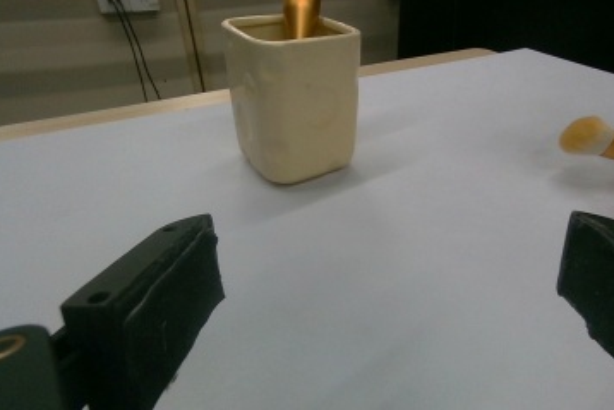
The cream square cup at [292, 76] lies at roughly 238 mm from the camera.
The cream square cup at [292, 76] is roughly 94 mm across.
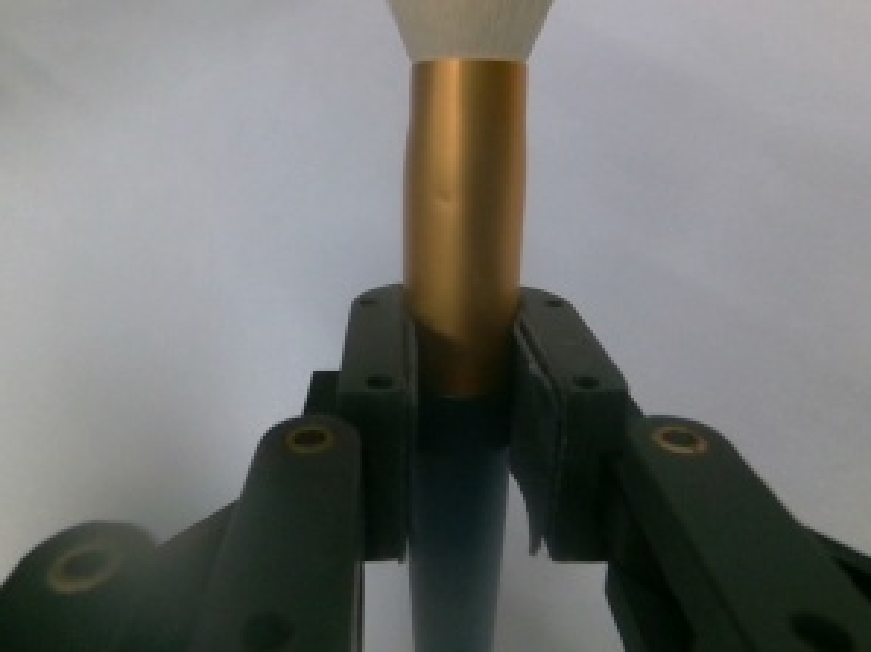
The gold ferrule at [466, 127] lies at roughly 69 mm from the camera.
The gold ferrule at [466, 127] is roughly 14 mm across.
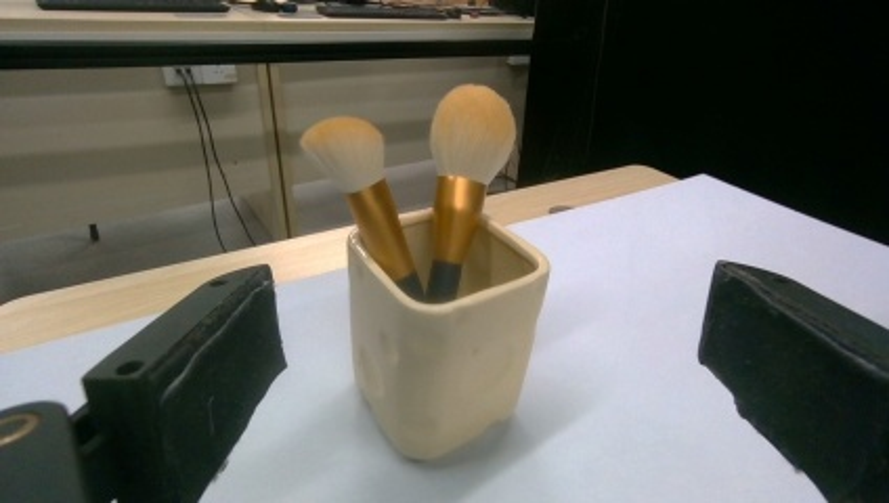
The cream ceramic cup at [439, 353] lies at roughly 195 mm from the camera.
